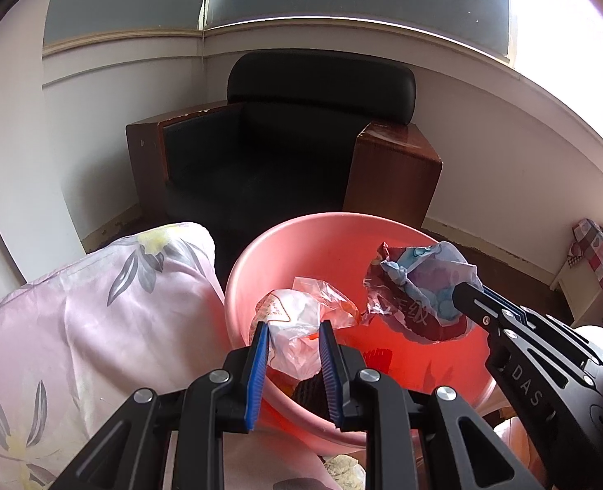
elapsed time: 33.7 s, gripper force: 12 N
Input: How far is the pink plastic basin @ column 305, row 240 located from the pink floral pillow @ column 82, row 315, in m? Digits only.
Output: 0.235
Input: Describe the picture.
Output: A black robotic gripper with blue-tipped fingers reaches toward a pink basin holding crumpled wrappers, with floral fabric to the left and a black armchair behind.
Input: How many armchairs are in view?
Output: There is one armchair.
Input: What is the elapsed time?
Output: 33.7 s
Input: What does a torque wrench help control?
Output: How tightly a bolt is turned
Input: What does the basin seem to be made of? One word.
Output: Plastic
